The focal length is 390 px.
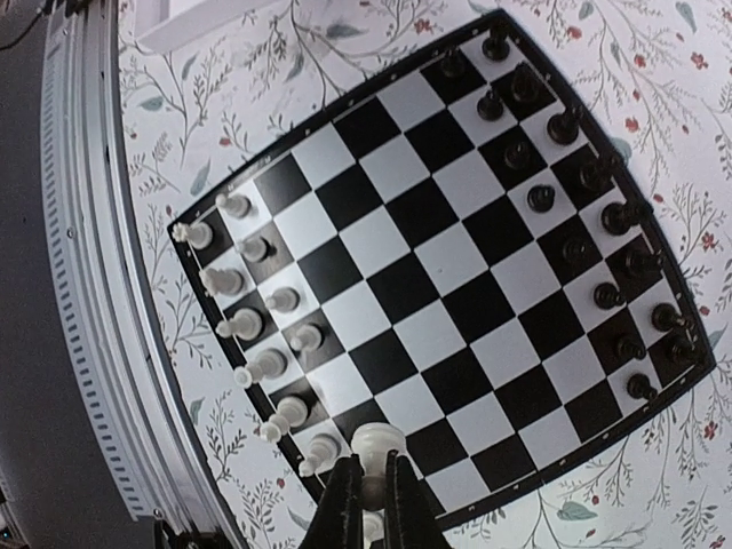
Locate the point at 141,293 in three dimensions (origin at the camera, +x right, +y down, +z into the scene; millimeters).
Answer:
(-184, 18, 282)

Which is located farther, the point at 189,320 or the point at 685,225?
the point at 189,320

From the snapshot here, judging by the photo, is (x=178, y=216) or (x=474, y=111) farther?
(x=178, y=216)

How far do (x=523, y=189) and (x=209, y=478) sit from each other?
0.31 meters

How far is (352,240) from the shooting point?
0.750ft

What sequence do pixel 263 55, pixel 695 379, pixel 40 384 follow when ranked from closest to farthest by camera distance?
pixel 695 379 → pixel 263 55 → pixel 40 384

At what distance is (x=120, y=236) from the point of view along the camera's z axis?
0.29m

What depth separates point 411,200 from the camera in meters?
0.22

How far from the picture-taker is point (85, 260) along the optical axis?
293 mm

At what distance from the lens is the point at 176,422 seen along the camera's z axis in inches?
10.82

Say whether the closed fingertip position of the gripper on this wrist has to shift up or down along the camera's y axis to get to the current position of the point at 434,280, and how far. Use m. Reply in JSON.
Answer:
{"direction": "up", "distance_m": 0.047}

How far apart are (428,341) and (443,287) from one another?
3.2 cm

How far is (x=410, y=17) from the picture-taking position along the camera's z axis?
239 mm

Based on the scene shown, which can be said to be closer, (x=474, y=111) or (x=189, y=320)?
(x=474, y=111)

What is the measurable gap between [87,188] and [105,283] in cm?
9.5

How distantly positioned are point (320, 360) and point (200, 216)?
12.8 centimetres

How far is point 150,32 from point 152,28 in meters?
0.03

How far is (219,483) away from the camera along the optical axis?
0.27m

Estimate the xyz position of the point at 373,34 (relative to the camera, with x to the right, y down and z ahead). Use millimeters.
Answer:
(4, -169, 244)

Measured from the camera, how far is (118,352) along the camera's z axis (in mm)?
287

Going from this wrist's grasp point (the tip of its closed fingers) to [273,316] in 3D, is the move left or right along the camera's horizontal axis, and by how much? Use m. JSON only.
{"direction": "left", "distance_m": 0.060}

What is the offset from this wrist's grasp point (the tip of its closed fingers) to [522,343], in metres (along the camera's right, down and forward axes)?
(0.087, -0.011, 0.115)

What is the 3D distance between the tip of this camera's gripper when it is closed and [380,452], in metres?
0.01

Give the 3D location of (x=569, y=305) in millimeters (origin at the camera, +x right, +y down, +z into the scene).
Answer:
(115, 20, 203)

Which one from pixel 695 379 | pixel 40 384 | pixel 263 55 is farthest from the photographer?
pixel 40 384

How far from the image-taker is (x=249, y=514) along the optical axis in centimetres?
26.3
